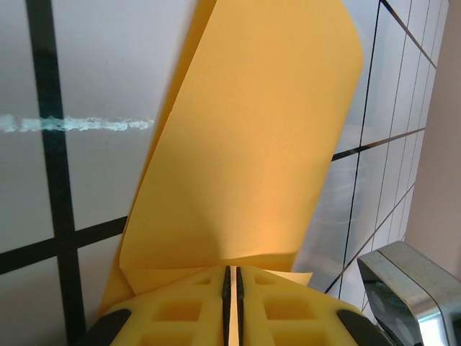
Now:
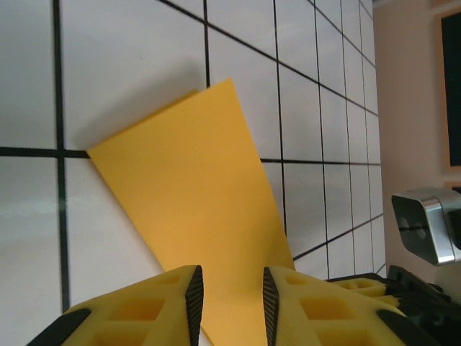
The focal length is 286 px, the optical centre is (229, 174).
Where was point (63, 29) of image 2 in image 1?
out of view
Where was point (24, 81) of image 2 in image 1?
out of view
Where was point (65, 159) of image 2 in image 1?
[78, 251]
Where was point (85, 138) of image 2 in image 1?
[115, 193]
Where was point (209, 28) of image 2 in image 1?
out of view
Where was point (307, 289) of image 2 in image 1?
on the gripper
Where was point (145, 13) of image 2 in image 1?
out of view
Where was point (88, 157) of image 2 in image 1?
[122, 231]
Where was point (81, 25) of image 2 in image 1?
out of view
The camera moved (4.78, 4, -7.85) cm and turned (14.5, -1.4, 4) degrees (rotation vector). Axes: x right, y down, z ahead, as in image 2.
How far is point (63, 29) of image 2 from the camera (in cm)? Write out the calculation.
Match in image 1: out of view, so can't triangulate
Depth ≈ 13.4 cm
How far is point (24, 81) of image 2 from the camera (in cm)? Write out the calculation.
Match in image 1: out of view, so can't triangulate
Depth ≈ 12.1 cm
